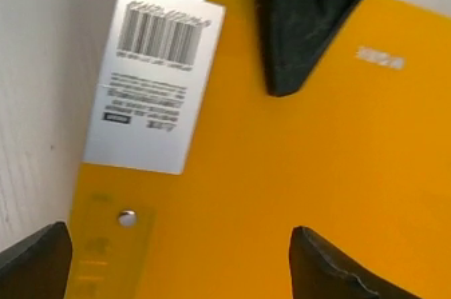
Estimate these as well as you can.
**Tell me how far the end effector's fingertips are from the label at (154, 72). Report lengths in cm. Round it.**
roughly 8 cm

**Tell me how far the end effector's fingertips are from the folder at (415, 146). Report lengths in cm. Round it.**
roughly 15 cm

